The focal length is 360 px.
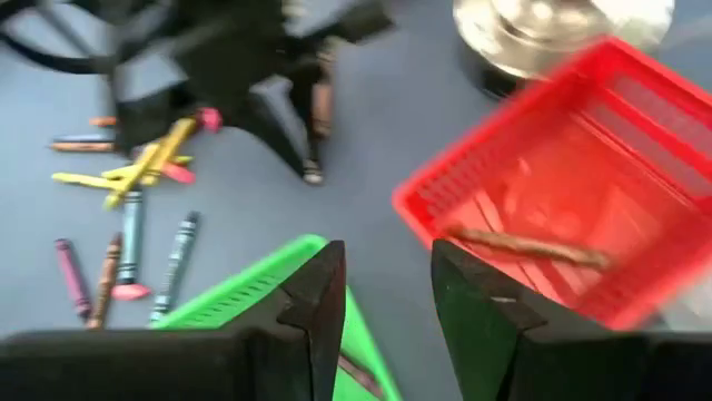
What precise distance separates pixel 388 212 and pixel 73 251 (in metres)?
0.29

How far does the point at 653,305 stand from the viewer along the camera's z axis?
150 millimetres

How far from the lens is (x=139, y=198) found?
1.046ft

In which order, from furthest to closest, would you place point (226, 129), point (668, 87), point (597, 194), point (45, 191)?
point (45, 191), point (226, 129), point (597, 194), point (668, 87)

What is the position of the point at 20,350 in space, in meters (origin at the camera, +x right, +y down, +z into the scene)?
(-0.032, 0.015, 0.035)

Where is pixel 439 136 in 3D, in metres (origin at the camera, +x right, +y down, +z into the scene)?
(0.062, -0.046, 0.263)

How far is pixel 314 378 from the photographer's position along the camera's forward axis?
0.06 meters

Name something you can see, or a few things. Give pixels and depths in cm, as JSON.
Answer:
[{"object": "mat", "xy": [362, 184], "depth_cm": 26.7}]

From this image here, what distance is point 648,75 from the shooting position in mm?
187

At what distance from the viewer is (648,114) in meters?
0.20

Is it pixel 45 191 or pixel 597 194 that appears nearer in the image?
pixel 597 194

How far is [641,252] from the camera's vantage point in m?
0.20

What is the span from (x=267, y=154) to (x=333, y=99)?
7.1cm

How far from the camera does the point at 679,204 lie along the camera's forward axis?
0.20m

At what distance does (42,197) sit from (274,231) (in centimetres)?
26.7

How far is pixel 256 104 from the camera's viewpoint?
0.771ft

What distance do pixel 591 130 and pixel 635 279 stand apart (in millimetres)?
102

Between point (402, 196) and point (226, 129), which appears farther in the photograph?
point (226, 129)
